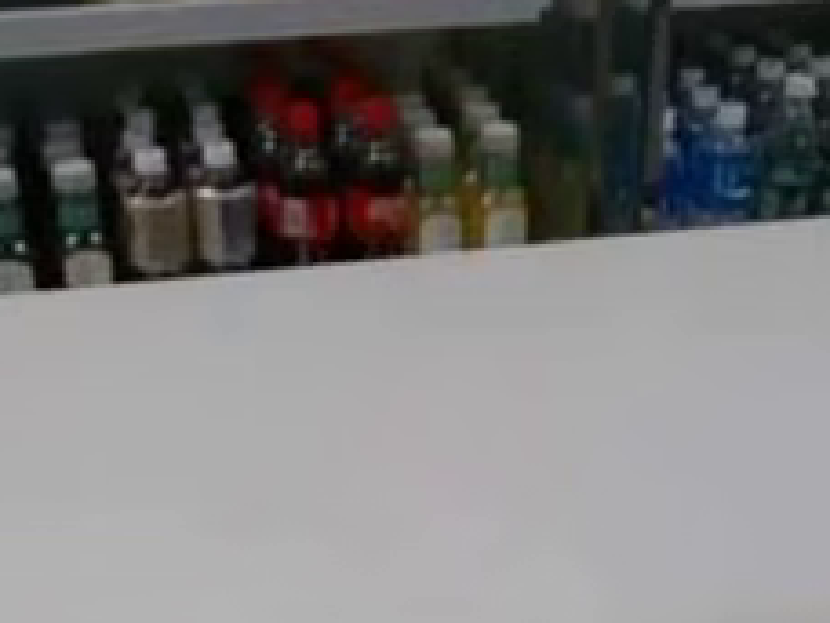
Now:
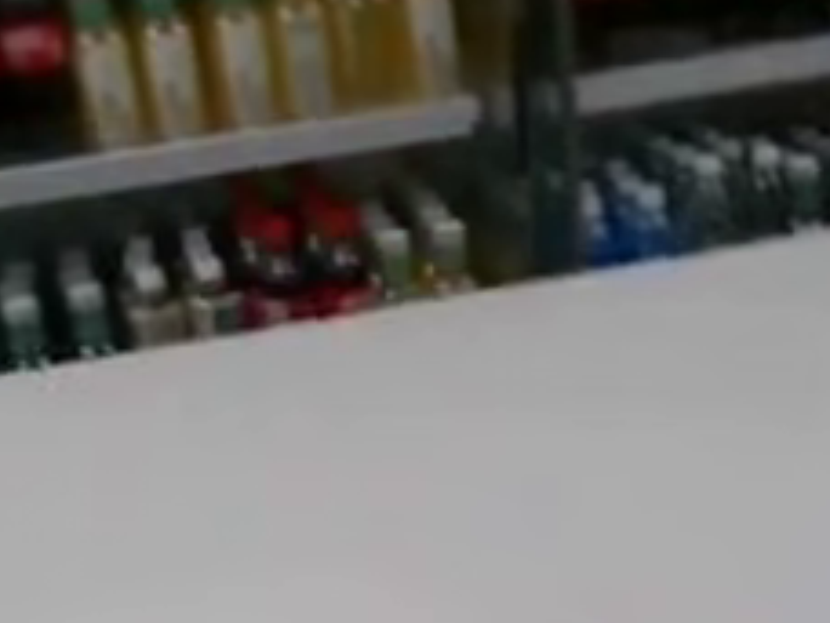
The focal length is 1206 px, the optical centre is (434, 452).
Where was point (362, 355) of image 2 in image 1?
[510, 318]
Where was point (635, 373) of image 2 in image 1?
out of view
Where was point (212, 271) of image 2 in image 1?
[224, 158]
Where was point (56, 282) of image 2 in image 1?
[39, 154]
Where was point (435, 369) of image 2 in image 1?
[628, 354]
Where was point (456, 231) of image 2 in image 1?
[508, 135]
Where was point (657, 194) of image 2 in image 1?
[737, 113]
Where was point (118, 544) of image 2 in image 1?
out of view
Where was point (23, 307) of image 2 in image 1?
out of view
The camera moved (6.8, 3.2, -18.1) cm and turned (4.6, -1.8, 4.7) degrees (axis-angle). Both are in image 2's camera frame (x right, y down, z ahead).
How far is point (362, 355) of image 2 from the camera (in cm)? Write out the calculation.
Match in image 1: (510, 318)
Lens distortion: small
Without the rotation = (510, 318) rotated by (-4.6, 1.8, -4.7) degrees = (540, 408)
Parallax in x = 540 - 362 = 178 px
Pixels from centre = 540 - 434 = 106 px
Depth = (focal length · move right - pixels from centre · move ahead) / parallax = (1206 · 6.8 - 106 · (-18.1)) / 178 = (8200.8 - (-1918.6)) / 178 = 10119.4 / 178 = 56.9 cm
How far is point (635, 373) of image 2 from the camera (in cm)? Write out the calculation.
Match in image 1: out of view, so can't triangulate
Estimated depth ≈ 52.0 cm
